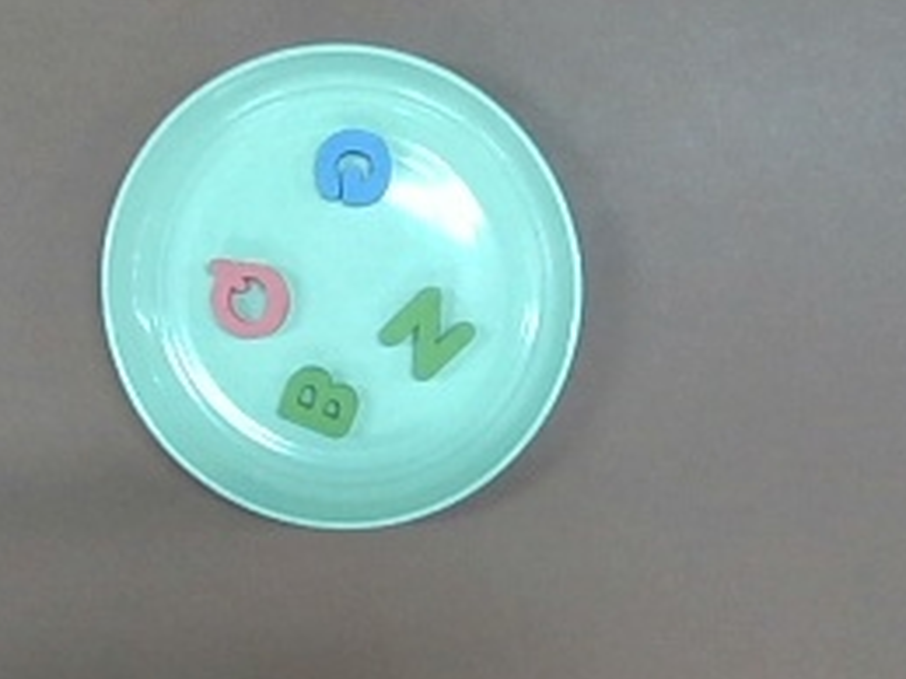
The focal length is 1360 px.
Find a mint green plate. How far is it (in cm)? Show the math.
Location: (337, 257)
Edge pixels: (341, 47), (341, 526)
Size in pixels = 526 - 47 = 479 px
Real size ≈ 19.8 cm
Depth = focal length × real size / size in pixels = 1360 × 19.8 / 479 = 56.2 cm
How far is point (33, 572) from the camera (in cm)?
60.5
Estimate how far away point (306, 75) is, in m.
0.56
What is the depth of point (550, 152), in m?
0.57
